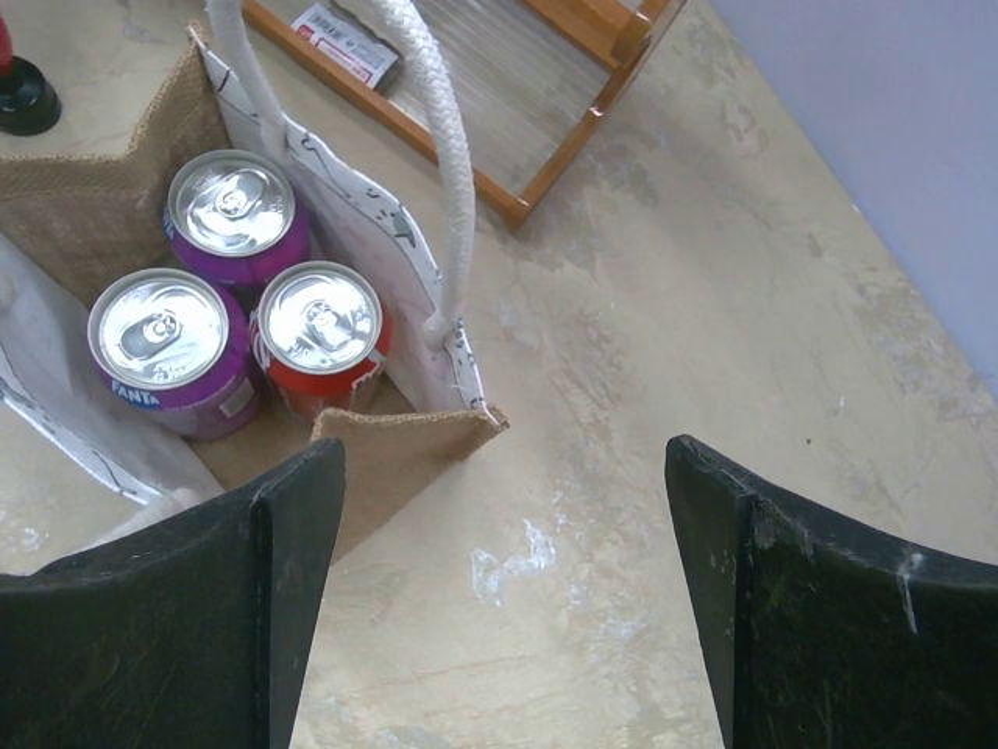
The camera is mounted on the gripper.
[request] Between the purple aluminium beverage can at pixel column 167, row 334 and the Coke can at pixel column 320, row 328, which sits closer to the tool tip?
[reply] the Coke can
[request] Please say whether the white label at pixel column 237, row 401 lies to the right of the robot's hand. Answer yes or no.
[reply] no
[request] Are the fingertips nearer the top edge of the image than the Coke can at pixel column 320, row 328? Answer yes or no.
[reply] no
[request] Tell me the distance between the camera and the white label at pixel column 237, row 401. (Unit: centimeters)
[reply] about 30.4cm
